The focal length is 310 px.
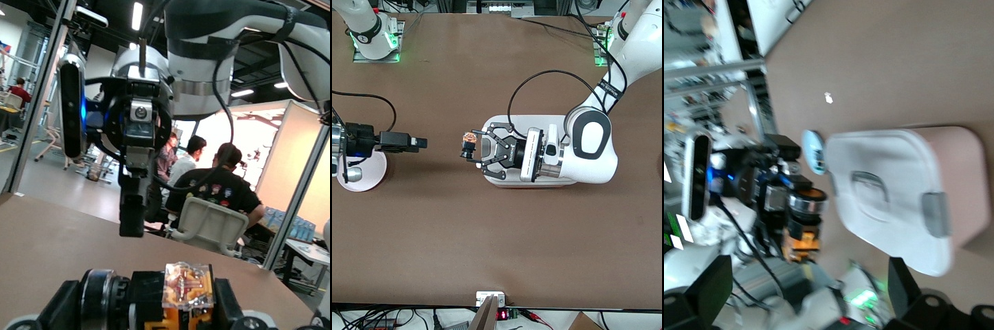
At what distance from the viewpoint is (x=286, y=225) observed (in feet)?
5.045

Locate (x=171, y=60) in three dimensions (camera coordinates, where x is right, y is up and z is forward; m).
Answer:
(0.008, 0.147, 0.437)

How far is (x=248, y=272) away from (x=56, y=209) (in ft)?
2.899

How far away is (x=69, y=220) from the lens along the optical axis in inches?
47.97

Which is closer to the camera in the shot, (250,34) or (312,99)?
(250,34)

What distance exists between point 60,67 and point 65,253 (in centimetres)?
79.4

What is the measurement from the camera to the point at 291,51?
47.9 cm

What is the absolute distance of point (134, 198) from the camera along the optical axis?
12.33 inches

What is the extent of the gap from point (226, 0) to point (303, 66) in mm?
177

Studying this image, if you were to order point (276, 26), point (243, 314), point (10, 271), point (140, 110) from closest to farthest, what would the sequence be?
point (243, 314) < point (140, 110) < point (276, 26) < point (10, 271)

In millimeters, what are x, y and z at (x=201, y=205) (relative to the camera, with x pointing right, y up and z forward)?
(212, -236, 1804)

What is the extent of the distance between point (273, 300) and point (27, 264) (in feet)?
2.853

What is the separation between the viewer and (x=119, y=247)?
112.3 cm

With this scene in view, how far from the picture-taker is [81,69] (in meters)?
0.265

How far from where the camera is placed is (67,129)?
0.278m

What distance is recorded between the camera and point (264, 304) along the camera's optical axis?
105.7 cm

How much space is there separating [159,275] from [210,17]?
1.128 ft

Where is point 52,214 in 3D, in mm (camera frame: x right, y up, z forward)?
(-450, -196, 1226)

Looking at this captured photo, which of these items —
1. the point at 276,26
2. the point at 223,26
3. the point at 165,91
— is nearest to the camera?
the point at 165,91

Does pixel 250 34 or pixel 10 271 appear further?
pixel 10 271

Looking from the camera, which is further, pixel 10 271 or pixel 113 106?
pixel 10 271

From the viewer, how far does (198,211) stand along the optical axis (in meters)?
1.814

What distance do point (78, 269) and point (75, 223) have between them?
37.7 centimetres
